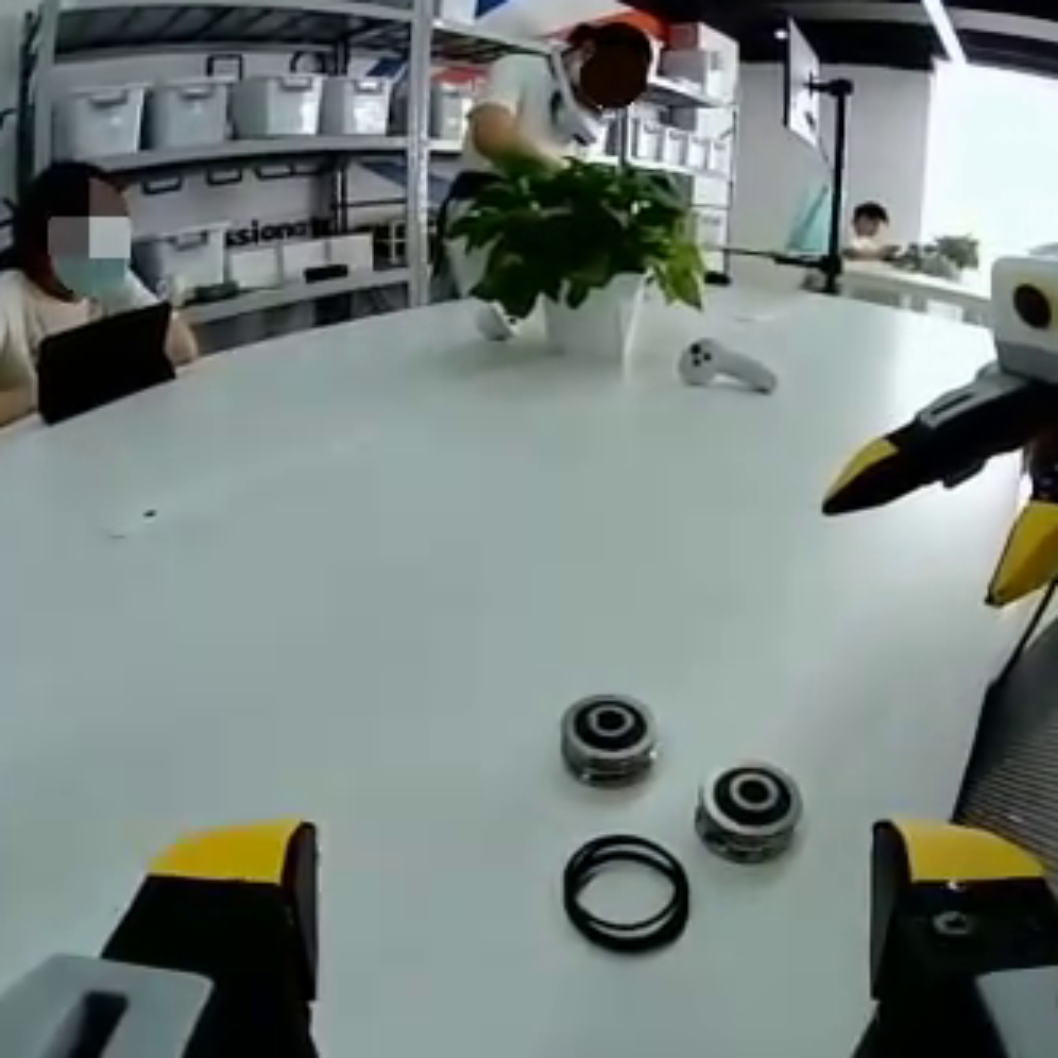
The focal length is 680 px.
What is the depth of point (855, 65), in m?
4.424
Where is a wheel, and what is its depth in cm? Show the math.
Location: (607, 737)
Opposite edges: (562, 740), (658, 740)
Apparent size = 658 - 562 = 96 px
True size ≈ 4.1 cm
Depth = focal length · true size / apparent size = 680 · 4.1 / 96 = 29.0 cm
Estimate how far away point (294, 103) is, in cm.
179.3
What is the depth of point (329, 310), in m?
2.711
